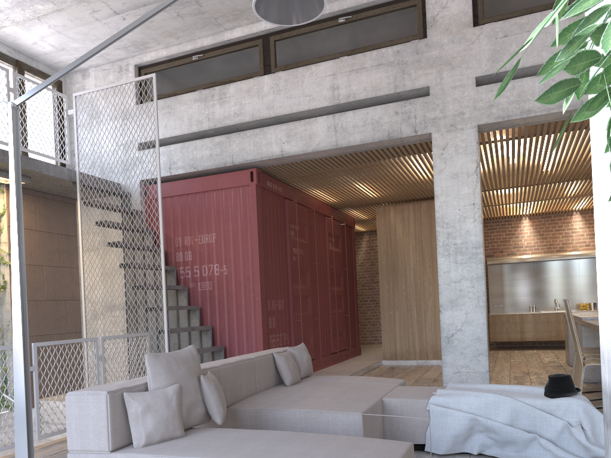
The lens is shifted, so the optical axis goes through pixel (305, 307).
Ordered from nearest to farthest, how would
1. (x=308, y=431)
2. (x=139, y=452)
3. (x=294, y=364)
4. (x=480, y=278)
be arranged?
(x=139, y=452) < (x=308, y=431) < (x=294, y=364) < (x=480, y=278)

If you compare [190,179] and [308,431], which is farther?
[190,179]

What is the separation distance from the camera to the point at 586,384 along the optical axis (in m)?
7.17

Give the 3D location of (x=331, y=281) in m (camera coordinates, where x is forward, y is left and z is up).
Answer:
(10.18, -0.50, 0.52)

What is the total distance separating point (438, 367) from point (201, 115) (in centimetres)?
597

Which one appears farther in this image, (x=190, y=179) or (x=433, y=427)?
(x=190, y=179)

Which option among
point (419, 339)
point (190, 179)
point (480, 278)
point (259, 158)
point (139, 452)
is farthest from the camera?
point (419, 339)

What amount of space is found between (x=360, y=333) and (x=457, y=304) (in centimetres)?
863

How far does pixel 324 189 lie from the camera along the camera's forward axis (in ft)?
29.9

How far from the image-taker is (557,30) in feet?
2.77

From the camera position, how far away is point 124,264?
6896 millimetres

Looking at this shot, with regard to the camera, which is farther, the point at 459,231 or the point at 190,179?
the point at 190,179

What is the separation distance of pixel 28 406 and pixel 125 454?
1110mm

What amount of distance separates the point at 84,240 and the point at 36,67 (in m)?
2.63

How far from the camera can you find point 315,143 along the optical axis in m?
6.82

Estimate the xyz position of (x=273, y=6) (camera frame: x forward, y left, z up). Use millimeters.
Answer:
(3138, 191, 1806)

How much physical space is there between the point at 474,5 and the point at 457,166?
6.21 ft

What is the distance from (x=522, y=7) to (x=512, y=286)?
26.1 feet

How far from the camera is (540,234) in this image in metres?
13.0

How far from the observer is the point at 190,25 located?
23.3ft

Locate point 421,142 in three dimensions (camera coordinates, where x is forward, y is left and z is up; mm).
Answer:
(6659, -1477, 2101)

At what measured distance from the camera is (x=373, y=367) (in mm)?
9839

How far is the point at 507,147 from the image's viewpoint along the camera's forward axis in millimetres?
7043
